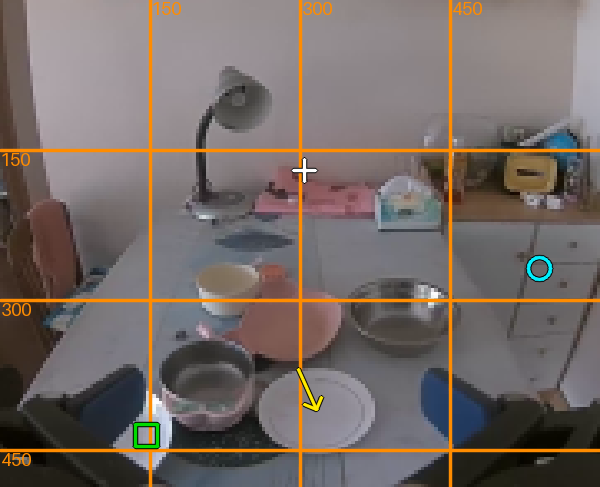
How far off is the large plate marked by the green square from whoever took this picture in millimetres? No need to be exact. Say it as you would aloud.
four hundred ninety-nine millimetres
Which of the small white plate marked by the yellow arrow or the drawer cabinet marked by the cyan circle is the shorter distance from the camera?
the small white plate
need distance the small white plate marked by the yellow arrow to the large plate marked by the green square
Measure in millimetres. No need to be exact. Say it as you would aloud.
two hundred twenty-nine millimetres
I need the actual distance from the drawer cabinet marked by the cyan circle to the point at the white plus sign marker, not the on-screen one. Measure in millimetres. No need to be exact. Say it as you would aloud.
seven hundred ninety-five millimetres
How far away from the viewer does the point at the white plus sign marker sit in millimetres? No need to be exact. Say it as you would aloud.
one thousand three hundred seventy-nine millimetres
